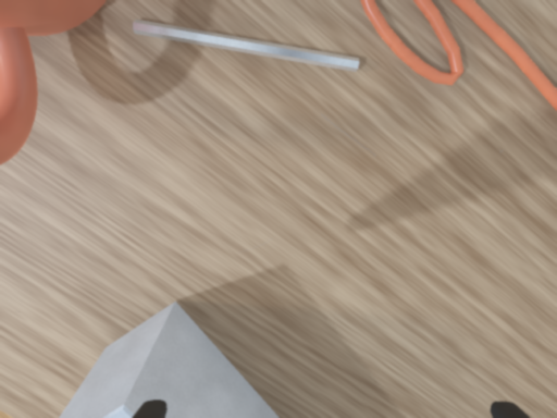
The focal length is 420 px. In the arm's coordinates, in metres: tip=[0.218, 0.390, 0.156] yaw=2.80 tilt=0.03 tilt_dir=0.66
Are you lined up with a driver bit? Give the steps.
Driver bit: at (245, 45)
Where the gripper would land: (313, 276)
Offset right in the picture ≈ -0.024 m
Offset up in the picture ≈ 0.087 m
Picture right, in the arm's axes = (cos(yaw), sin(yaw)) = (cos(2.80), sin(2.80)) = (-0.942, 0.335)
Picture up, in the arm's axes = (-sin(yaw), cos(yaw)) = (-0.335, -0.942)
Move = offset right * picture right + offset up * picture up = -0.024 * (-0.942, 0.335) + 0.087 * (-0.335, -0.942) = (-0.007, -0.090) m
Goal = tip + move = (0.218, 0.390) + (-0.007, -0.090) = (0.211, 0.300) m
Length of the move = sqrt((-0.007)^2 + (-0.090)^2) = 0.090 m
Lined up (within 0.02 m)? 0.090 >= 0.02, so no
